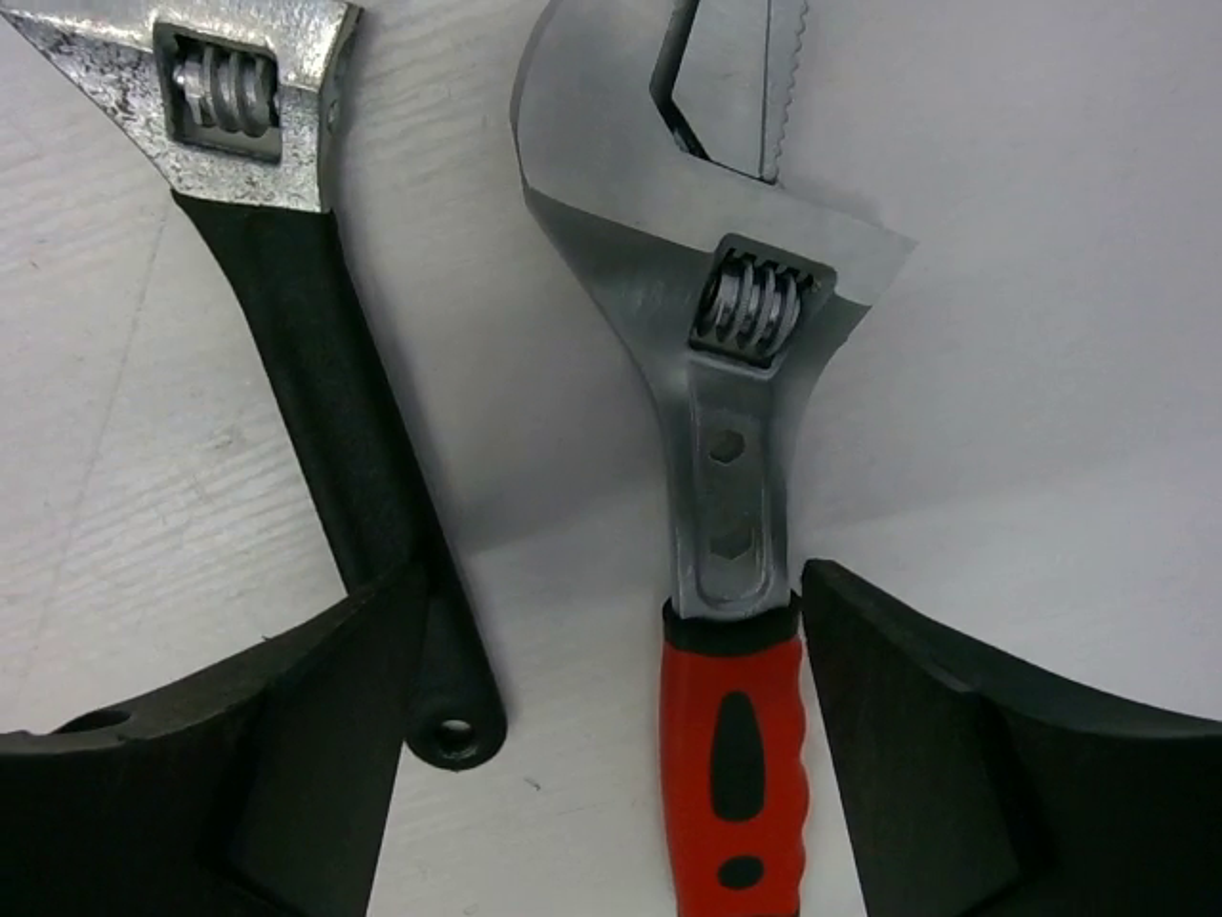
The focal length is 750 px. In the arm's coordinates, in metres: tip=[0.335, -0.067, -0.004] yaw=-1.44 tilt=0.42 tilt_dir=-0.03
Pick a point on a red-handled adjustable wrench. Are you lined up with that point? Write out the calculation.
Red-handled adjustable wrench: at (736, 488)
Where the gripper would land: (607, 555)
Gap right in the image ~ 0.024 m
Gap up in the image ~ 0.020 m
Image right, in the arm's axes = (cos(yaw), sin(yaw)) = (cos(-1.44), sin(-1.44)) = (0.130, -0.991)
Image up, in the arm's axes = (-sin(yaw), cos(yaw)) = (0.991, 0.130)
Move = gap right * image right + gap up * image up = 0.024 * (0.130, -0.991) + 0.020 * (0.991, 0.130) = (0.023, -0.021) m
Target = tip + move = (0.335, -0.067) + (0.023, -0.021) = (0.358, -0.088) m
Length of the move = sqrt(0.023**2 + (-0.021)**2) = 0.031 m
Lined up (within 0.02 m)? 0.031 >= 0.02, so no
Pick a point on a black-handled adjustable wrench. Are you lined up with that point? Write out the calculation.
Black-handled adjustable wrench: at (316, 363)
Where the gripper would land: (607, 555)
Gap right in the image ~ -0.050 m
Gap up in the image ~ 0.045 m
Image right, in the arm's axes = (cos(yaw), sin(yaw)) = (cos(-1.44), sin(-1.44)) = (0.130, -0.991)
Image up, in the arm's axes = (-sin(yaw), cos(yaw)) = (0.991, 0.130)
Move = gap right * image right + gap up * image up = -0.050 * (0.130, -0.991) + 0.045 * (0.991, 0.130) = (0.038, 0.055) m
Target = tip + move = (0.335, -0.067) + (0.038, 0.055) = (0.373, -0.012) m
Length of the move = sqrt(0.038**2 + 0.055**2) = 0.067 m
Lined up (within 0.02 m)? 0.067 >= 0.02, so no
